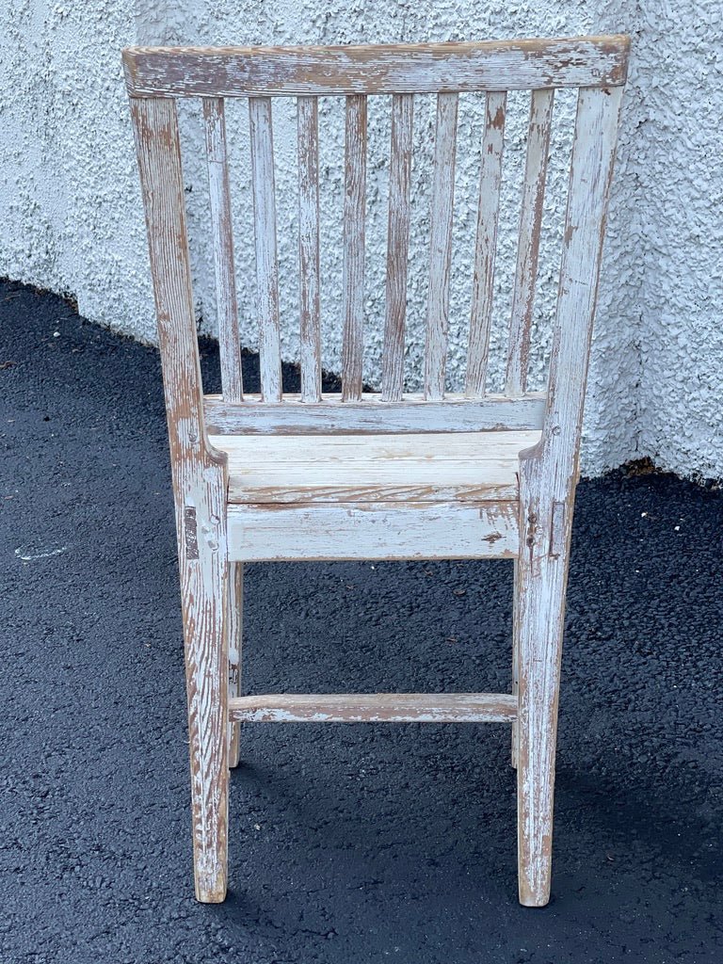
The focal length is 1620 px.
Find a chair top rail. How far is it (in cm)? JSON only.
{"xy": [377, 70], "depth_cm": 146.7}
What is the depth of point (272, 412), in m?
1.630
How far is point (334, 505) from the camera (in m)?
1.662
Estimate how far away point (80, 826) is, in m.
1.969
